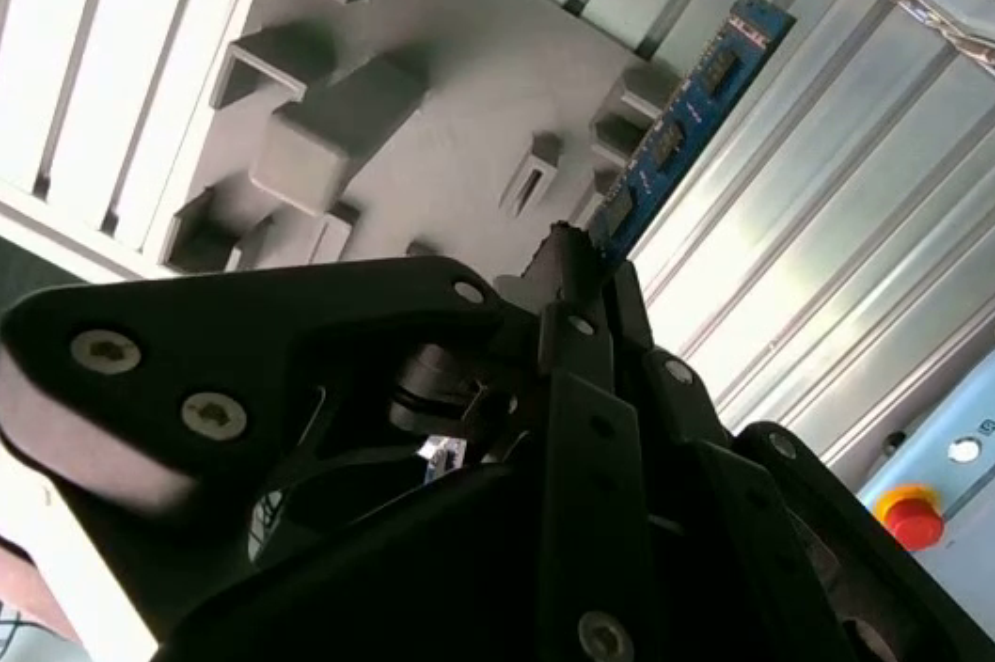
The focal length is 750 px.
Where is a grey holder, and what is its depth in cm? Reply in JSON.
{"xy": [290, 57], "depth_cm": 33.7}
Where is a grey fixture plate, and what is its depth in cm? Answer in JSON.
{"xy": [516, 68], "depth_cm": 35.5}
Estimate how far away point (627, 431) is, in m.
0.099
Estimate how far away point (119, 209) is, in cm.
41.3
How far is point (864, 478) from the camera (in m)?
0.467
